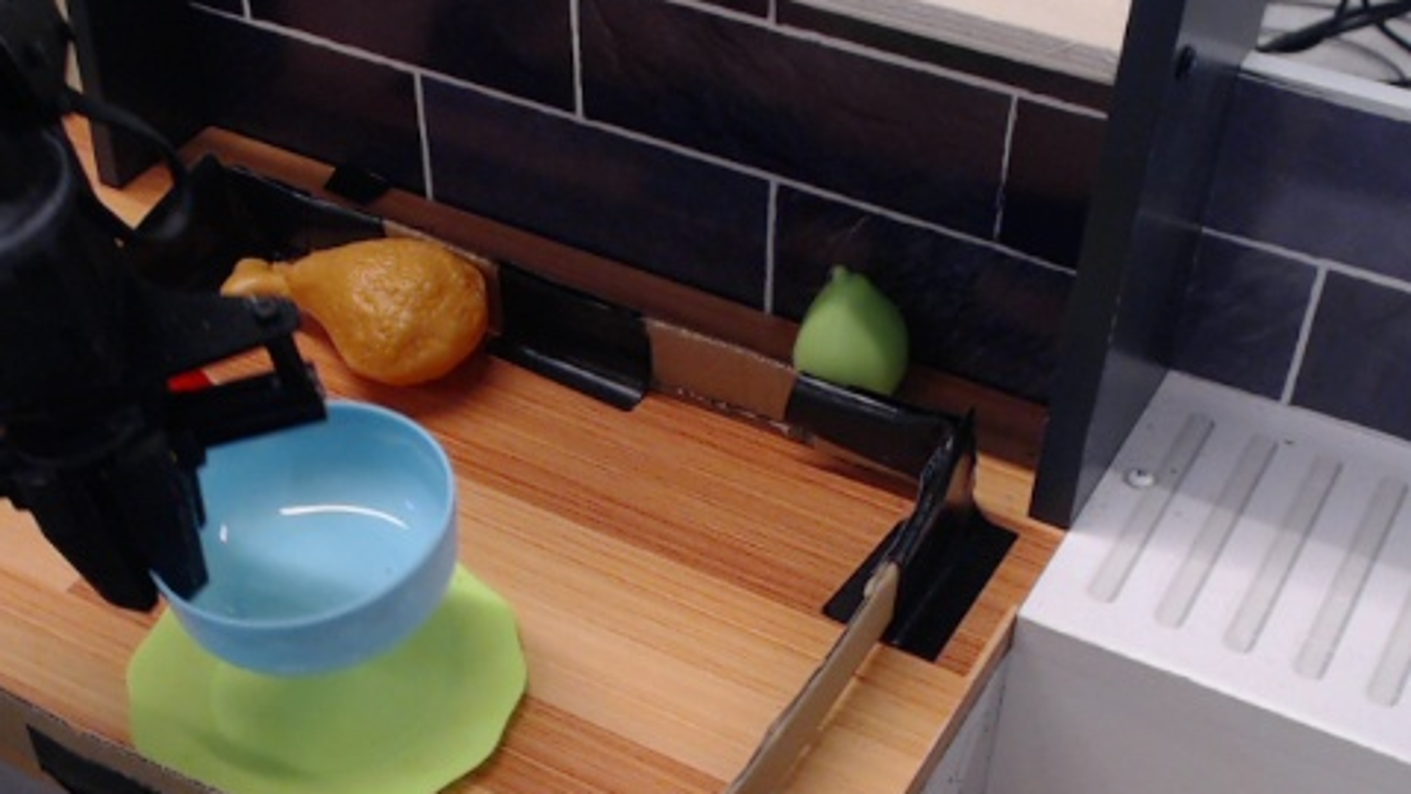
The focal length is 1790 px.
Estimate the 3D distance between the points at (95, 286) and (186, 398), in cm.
3.8
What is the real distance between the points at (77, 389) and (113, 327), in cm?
1.5
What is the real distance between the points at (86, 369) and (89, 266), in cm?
2.1
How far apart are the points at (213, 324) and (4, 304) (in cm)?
4.7
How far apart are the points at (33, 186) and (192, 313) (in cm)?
5.5
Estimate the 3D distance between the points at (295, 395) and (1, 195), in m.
0.082
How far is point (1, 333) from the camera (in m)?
0.358
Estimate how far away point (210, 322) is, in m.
0.386
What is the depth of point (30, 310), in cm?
35.5
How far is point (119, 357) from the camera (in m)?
0.374
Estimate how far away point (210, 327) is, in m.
0.384
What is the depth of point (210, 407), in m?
0.396
